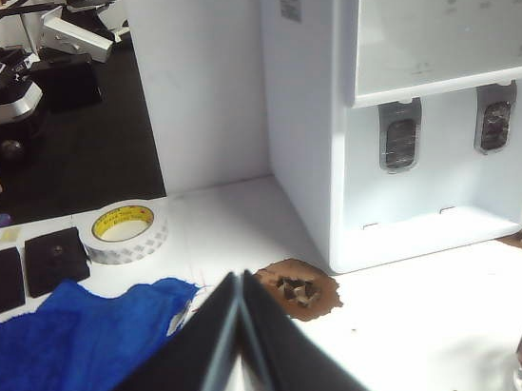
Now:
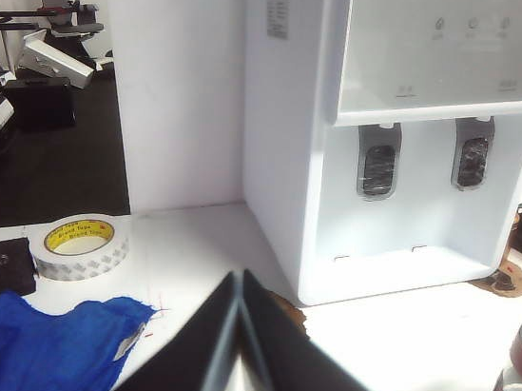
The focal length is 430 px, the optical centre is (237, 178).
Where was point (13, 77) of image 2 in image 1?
[37, 58]
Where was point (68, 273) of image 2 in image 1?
[117, 257]
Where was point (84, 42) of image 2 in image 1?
[100, 14]
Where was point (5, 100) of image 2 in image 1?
[32, 83]
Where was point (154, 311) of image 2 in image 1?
[198, 288]
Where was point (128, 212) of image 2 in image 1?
[164, 194]
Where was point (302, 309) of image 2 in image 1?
[335, 277]
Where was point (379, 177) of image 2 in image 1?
[402, 150]
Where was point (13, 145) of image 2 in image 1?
[46, 126]
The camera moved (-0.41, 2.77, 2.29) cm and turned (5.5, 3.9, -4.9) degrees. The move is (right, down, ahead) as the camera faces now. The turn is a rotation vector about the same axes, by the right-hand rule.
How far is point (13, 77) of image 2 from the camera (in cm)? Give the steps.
Match in image 1: (37, 58)
Lens distortion: small
With the camera's turn undone = (37, 58) rotated by (-5.5, -3.9, 4.9) degrees = (15, 80)
Shift in y = 80 - 77 = 3 px, too small to triangulate
Depth ≈ 363.6 cm
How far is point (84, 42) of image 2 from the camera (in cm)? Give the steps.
Match in image 1: (100, 14)
Lens distortion: small
With the camera's turn undone = (100, 14) rotated by (-5.5, -3.9, 4.9) degrees = (85, 44)
Shift in y = 44 - 42 = 2 px, too small to triangulate
Depth ≈ 433.2 cm
